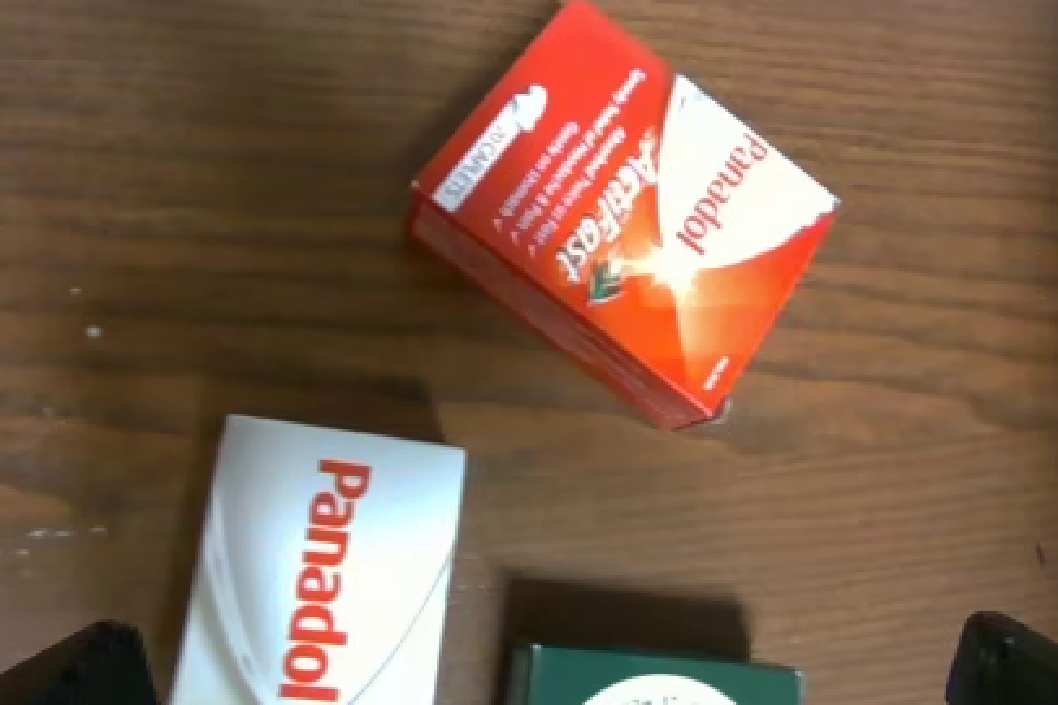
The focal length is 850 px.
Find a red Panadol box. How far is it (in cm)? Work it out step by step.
Location: (614, 206)
Endpoints: (482, 106), (768, 327)
Size in pixels = √((768 − 482)² + (327 − 106)²) = 361 px
True size ≈ 8.5 cm
Depth = focal length × true size / size in pixels = 850 × 8.5 / 361 = 20.0 cm
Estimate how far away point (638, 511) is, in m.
0.217
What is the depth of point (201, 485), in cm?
19.1
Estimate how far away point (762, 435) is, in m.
0.230
